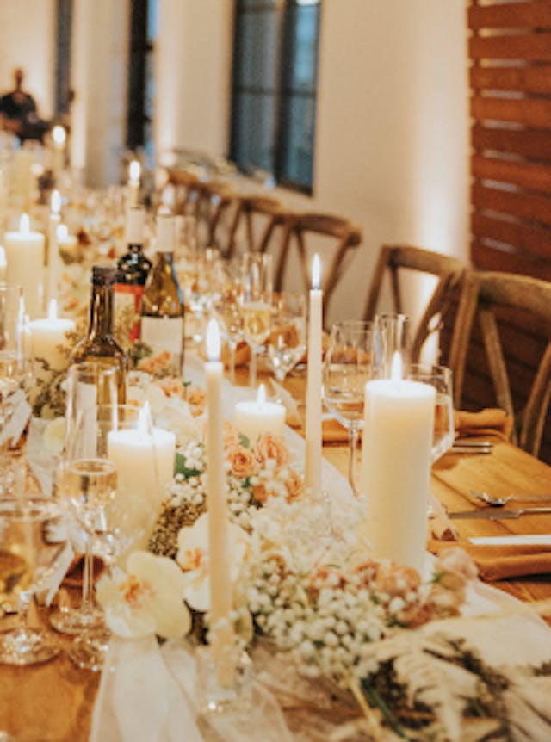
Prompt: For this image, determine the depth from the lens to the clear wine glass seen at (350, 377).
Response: 214.7 centimeters.

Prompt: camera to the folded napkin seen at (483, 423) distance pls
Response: 256.8 centimeters.

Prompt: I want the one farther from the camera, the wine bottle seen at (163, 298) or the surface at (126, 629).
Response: The wine bottle seen at (163, 298).

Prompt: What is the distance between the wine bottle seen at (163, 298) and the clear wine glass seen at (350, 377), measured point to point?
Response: 74.0 centimeters.

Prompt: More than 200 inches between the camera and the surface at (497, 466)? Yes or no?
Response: No.

